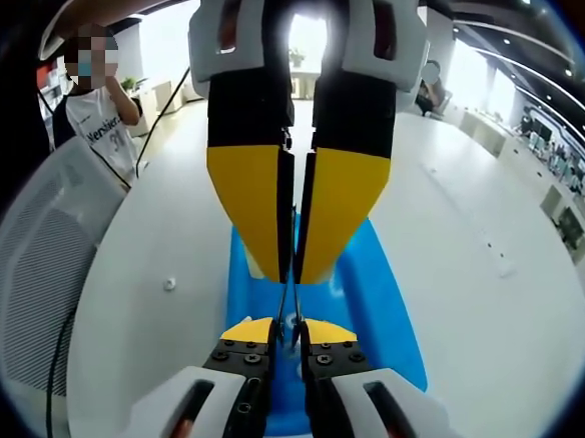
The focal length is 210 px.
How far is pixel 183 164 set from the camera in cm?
35.6

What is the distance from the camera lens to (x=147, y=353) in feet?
0.42

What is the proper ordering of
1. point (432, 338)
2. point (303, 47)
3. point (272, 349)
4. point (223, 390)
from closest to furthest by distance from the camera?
point (223, 390) → point (272, 349) → point (432, 338) → point (303, 47)

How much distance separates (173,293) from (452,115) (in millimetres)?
3245

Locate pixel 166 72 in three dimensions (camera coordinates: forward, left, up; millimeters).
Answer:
(2854, 2442, 2898)

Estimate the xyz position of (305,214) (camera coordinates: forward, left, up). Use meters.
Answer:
(0.062, -0.004, 0.001)

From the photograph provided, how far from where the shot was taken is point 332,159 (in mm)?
53

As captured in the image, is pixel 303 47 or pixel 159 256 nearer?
pixel 159 256

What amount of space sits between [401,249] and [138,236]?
13.14 inches

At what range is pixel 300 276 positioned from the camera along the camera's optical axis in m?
0.07

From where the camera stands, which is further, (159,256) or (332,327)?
(159,256)

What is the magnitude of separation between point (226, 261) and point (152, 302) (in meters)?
0.09

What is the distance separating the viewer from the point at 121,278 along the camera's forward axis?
0.592 ft

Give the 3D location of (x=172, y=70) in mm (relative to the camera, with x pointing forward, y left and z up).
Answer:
(2877, 2316, 2925)

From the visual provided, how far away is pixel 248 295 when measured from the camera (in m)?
0.18

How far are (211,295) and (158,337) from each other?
0.230 ft

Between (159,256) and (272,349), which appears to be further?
(159,256)

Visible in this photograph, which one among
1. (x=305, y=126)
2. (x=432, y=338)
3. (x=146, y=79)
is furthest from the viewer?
(x=146, y=79)

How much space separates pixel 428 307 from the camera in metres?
0.17

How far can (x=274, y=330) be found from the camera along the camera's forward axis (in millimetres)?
92

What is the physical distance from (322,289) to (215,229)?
14.1 centimetres

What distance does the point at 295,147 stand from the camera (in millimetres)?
399

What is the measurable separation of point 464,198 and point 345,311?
13.45 inches
